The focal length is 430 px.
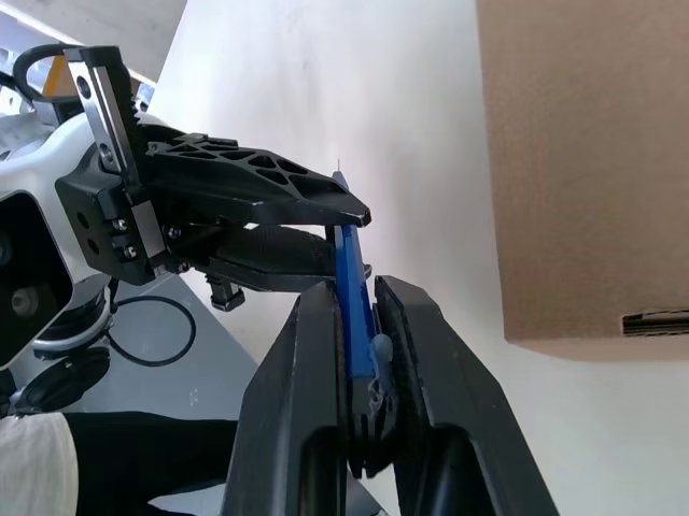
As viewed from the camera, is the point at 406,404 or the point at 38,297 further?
the point at 38,297

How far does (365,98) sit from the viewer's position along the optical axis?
29.8 cm

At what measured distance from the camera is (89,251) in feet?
0.460

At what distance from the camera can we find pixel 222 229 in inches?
5.79

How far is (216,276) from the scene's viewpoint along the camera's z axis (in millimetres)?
149

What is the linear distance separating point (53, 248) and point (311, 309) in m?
0.101

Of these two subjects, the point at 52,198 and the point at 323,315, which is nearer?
the point at 323,315

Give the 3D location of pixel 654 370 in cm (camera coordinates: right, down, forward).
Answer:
(11.2, 4.0, 14.9)

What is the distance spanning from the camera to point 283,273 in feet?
0.416

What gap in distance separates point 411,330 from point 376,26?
0.977 ft

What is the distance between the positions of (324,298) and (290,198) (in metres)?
0.041

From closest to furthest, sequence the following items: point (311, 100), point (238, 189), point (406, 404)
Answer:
point (406, 404)
point (238, 189)
point (311, 100)

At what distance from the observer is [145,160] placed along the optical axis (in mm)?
130

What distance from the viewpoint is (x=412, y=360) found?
2.60 inches

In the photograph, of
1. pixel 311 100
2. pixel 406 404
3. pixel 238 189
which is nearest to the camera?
pixel 406 404

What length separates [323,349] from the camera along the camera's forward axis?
66 mm

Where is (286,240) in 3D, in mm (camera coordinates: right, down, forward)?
(-17, -6, 138)

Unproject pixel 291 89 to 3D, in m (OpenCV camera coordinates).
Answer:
(-0.042, -0.147, 0.370)

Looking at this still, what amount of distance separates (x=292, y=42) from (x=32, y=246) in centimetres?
32.9

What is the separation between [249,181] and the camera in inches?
4.66

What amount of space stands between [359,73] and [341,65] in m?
0.024
